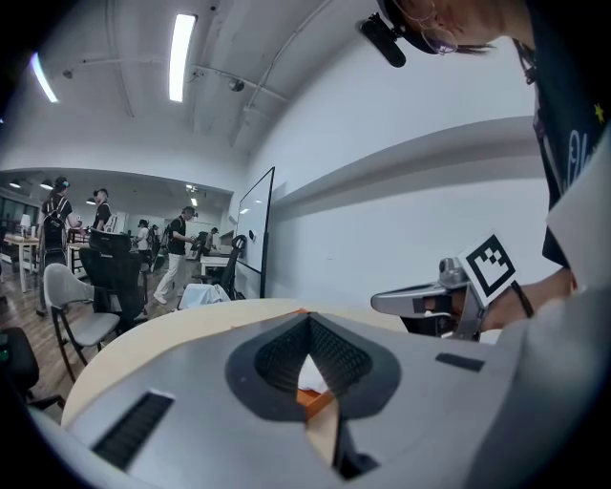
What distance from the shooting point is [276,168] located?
1493 mm

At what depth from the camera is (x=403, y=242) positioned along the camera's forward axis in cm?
58.8

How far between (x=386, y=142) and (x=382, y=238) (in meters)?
0.452

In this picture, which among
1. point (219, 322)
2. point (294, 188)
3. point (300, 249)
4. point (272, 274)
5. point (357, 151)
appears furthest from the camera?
point (272, 274)

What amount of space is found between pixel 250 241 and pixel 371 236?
115.8 cm

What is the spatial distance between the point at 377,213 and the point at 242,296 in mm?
2539

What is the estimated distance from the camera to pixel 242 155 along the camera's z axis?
2.912 metres

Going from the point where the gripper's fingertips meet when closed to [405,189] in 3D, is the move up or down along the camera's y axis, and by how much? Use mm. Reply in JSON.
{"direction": "up", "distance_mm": 314}

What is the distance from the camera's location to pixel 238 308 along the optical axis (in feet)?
2.026

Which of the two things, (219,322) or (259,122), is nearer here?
(219,322)

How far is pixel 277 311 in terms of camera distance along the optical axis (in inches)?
25.05

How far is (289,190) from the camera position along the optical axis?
3.806 feet

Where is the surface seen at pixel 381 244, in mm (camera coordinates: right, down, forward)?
(379, 7, 678)

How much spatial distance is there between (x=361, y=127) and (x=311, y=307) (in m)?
1.007

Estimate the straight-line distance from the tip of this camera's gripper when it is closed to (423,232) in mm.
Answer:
650

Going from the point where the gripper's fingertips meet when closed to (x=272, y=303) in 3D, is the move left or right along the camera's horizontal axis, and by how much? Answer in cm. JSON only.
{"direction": "left", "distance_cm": 19.2}

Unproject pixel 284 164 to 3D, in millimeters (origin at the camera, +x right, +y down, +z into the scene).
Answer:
(-224, -800, 1343)

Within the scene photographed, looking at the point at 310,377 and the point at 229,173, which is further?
the point at 229,173

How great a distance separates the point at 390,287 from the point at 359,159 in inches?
25.19

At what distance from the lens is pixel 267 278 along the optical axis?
174.7cm

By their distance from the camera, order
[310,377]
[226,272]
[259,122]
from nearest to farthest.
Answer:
[310,377] < [226,272] < [259,122]

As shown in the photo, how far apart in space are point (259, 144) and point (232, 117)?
0.749 metres

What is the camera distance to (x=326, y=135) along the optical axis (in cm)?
85.0

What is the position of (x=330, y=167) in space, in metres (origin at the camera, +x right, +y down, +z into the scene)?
(0.146, -0.451, 0.789)

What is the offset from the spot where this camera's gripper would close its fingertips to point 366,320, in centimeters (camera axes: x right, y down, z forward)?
(25.5, 28.5, 45.2)

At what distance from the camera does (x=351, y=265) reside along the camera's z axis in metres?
0.812

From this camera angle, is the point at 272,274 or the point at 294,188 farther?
the point at 272,274
